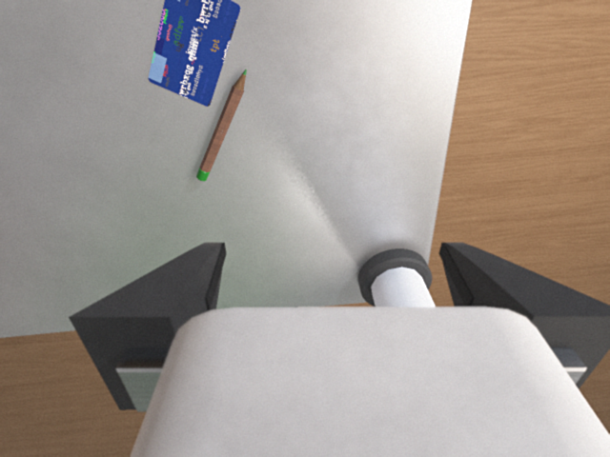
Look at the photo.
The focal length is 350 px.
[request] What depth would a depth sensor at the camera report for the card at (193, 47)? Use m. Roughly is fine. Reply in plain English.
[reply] The camera sees the card at (193, 47) at a depth of 0.29 metres.
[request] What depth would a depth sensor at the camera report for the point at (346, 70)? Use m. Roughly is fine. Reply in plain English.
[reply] The camera sees the point at (346, 70) at a depth of 0.31 metres.
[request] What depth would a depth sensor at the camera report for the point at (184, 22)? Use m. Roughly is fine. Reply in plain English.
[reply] The camera sees the point at (184, 22) at a depth of 0.28 metres.
